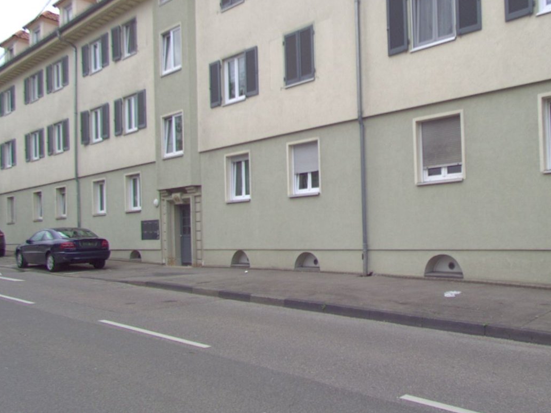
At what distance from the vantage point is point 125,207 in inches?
849

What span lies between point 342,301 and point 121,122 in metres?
14.9

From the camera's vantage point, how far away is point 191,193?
58.9ft

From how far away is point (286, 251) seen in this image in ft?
48.5

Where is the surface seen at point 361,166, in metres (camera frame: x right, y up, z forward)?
(2.08, 0.94, 12.60)

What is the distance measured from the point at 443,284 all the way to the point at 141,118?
1376cm

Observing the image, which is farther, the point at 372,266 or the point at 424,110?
the point at 372,266

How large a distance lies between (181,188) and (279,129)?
484cm

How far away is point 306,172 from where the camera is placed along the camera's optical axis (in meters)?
14.4

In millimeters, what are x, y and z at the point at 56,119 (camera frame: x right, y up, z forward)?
(-10158, 3970, 26468)

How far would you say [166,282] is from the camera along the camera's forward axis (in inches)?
584

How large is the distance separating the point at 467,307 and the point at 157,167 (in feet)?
44.1

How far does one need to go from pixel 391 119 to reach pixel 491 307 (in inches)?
209

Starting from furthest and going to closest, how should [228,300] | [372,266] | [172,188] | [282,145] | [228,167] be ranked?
1. [172,188]
2. [228,167]
3. [282,145]
4. [372,266]
5. [228,300]

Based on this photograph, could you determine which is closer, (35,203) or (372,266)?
(372,266)

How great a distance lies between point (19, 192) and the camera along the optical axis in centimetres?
2978

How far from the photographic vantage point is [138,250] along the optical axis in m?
20.8

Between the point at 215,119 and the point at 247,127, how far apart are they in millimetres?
1689

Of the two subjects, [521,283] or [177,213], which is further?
[177,213]

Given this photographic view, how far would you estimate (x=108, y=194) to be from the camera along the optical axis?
22.6 metres

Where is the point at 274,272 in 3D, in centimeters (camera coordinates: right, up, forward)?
(2, -182, 1515)

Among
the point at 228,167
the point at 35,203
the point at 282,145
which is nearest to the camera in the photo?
the point at 282,145

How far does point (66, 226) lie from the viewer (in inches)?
1010
